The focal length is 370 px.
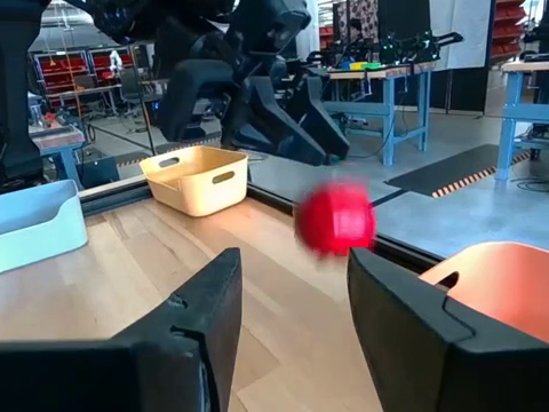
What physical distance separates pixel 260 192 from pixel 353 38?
3931 mm

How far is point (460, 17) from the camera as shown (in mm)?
4711

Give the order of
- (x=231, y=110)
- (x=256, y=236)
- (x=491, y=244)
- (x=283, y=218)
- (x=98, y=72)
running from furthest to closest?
1. (x=98, y=72)
2. (x=283, y=218)
3. (x=256, y=236)
4. (x=491, y=244)
5. (x=231, y=110)

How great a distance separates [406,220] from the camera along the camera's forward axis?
254.0 centimetres

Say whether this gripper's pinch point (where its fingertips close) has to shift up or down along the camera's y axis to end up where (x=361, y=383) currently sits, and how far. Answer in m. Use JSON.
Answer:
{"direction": "down", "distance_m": 0.118}

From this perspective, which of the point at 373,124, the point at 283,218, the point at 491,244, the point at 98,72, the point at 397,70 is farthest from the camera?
the point at 98,72

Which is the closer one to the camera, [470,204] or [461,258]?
[461,258]

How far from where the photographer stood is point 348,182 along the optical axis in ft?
10.701

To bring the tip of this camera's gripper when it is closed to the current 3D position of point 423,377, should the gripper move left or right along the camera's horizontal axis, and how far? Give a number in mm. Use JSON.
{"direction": "right", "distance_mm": 21}

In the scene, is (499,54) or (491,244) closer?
(491,244)

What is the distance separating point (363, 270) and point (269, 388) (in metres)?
0.235

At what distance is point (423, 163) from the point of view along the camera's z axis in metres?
3.553

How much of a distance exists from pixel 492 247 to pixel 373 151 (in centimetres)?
372.9

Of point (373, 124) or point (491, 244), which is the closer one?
point (491, 244)

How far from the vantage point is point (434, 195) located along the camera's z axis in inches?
112.97

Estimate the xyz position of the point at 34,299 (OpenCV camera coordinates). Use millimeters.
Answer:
(-296, 115, 441)

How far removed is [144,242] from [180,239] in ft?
0.187

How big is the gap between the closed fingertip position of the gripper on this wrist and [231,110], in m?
0.197

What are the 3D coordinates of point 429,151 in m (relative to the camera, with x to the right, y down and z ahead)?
(1.589, -0.560, 3.868)

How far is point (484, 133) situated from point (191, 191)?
4.540 meters

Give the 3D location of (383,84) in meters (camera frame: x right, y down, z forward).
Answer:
(0.983, -1.102, 3.380)

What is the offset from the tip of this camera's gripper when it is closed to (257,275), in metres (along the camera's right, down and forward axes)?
(-0.026, 0.064, 0.333)

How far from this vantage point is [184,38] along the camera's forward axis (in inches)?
13.09

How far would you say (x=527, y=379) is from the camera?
0.045m

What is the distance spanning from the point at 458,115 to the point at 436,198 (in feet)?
10.098

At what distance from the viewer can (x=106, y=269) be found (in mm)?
493

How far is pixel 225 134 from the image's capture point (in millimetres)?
291
